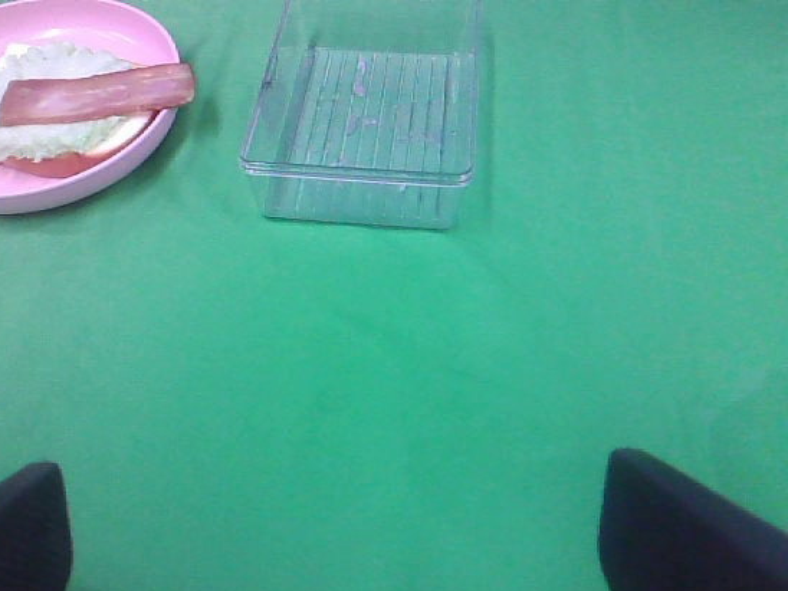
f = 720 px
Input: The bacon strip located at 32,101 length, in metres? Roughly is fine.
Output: approximately 0.12 metres
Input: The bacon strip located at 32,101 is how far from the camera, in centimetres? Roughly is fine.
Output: approximately 44 centimetres
